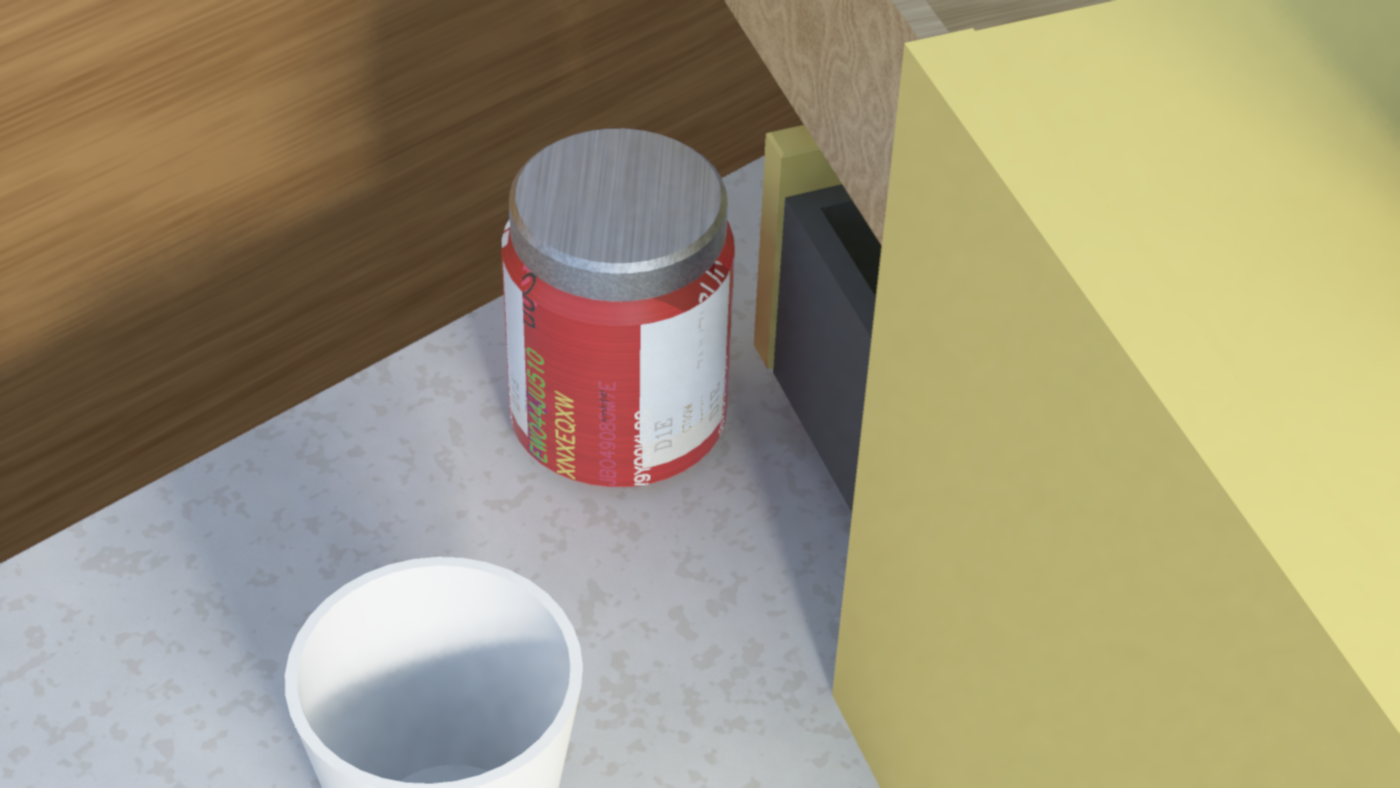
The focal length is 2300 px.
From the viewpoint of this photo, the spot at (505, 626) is 60.7 cm away.
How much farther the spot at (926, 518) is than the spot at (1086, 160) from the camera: 8.4 cm.
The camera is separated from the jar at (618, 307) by 66.6 cm.
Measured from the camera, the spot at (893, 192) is 52.9 cm away.
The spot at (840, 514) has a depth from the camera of 71.9 cm.
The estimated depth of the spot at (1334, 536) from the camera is 40.5 cm.
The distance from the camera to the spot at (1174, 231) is 46.1 cm.
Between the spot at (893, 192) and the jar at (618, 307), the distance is 15.5 cm.
